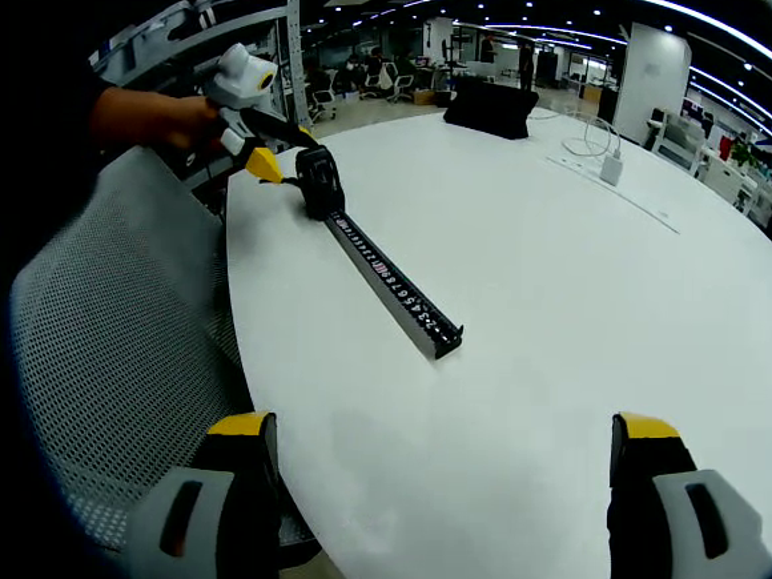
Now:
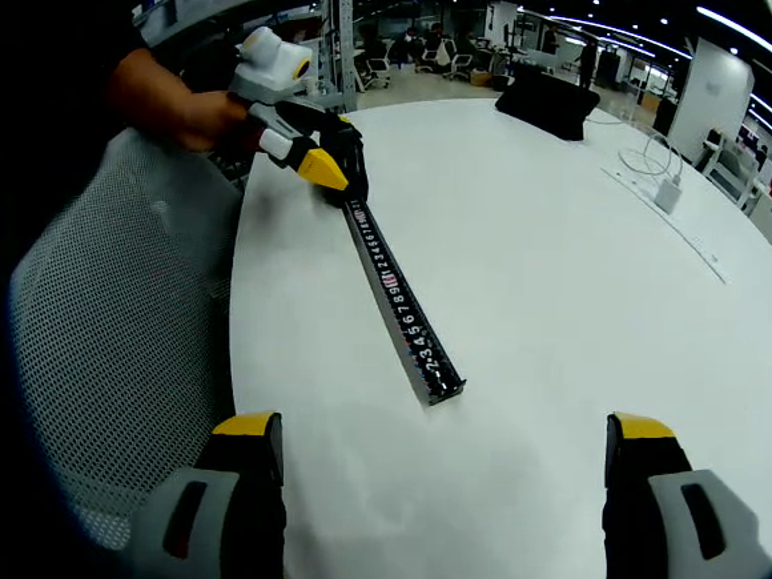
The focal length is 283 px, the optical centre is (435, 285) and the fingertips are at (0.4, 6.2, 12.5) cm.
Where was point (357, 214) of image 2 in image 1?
[339, 223]
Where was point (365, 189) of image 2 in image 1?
[342, 201]
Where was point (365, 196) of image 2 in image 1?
[342, 206]
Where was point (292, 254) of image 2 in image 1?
[284, 263]
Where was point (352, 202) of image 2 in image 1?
[332, 214]
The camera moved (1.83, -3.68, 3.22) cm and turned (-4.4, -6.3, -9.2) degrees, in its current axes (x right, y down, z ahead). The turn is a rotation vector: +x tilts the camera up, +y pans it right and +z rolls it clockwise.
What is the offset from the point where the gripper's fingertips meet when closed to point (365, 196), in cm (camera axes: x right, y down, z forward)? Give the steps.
In image 1: (342, 206)
Lens distortion: too large to triangulate
Depth by eye ≈ 30.5 cm
Right of the camera ≈ -8.0 cm
Down from the camera ≈ -10.2 cm
Offset = (right, down, depth) - fingertips = (-8.0, -10.2, 30.5) - (0.4, 6.2, 12.5) = (-8.4, -16.4, 18.0) cm
Between the fingers? no
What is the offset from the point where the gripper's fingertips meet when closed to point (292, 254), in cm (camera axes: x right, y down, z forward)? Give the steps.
In image 1: (284, 263)
Lens distortion: noticeable, but triangulation still works here
With the camera's turn undone = (284, 263) rotated by (4.4, 6.3, 9.2) degrees = (327, 222)
Shift in x = 327 - 292 = 35 px
Pixels from centre = 327 - 435 = -108 px
Depth = (focal length × move right - pixels from centre × move ahead) / shift = (283 × 1.83 - (-108) × 3.22) / 35 = (517.89 - (-347.76)) / 35 = 865.65 / 35 = 24.7 cm
Right of the camera ≈ -13.8 cm
Down from the camera ≈ -2.9 cm
Offset = (right, down, depth) - fingertips = (-13.8, -2.9, 24.7) - (0.4, 6.2, 12.5) = (-14.2, -9.1, 12.2) cm
Between the fingers? no
